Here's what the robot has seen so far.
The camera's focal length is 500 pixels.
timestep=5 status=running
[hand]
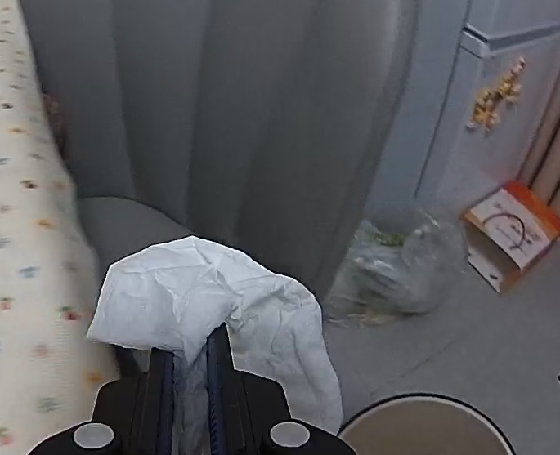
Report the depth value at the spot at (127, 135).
23.6 inches.

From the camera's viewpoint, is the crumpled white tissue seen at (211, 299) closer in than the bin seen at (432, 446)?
Yep.

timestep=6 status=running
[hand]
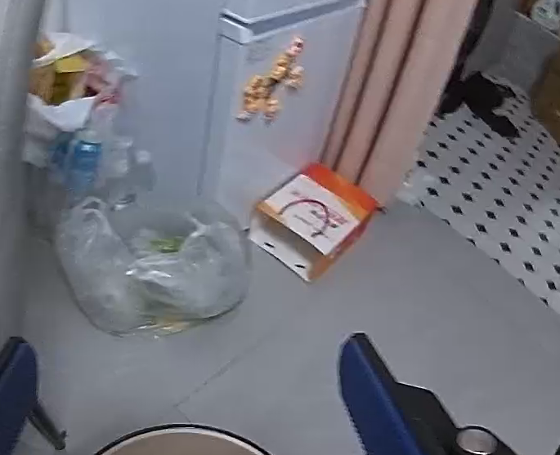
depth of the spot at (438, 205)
60.4 inches.

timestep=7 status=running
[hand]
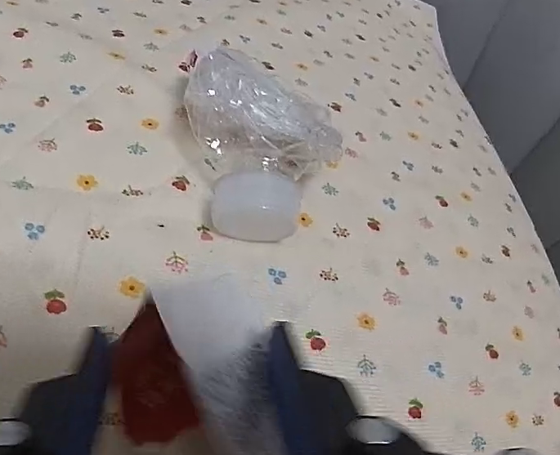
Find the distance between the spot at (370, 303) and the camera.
7.7 inches.

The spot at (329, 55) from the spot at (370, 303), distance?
7.8 inches.

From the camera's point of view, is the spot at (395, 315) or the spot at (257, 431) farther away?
The spot at (395, 315).

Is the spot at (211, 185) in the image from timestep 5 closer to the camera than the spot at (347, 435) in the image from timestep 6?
Yep.

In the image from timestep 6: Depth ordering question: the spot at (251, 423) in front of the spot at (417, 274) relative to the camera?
Yep.

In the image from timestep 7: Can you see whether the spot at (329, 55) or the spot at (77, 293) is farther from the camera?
The spot at (329, 55).

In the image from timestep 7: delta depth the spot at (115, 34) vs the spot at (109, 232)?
3.3 inches.

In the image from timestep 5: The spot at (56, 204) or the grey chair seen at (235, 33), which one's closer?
The spot at (56, 204).

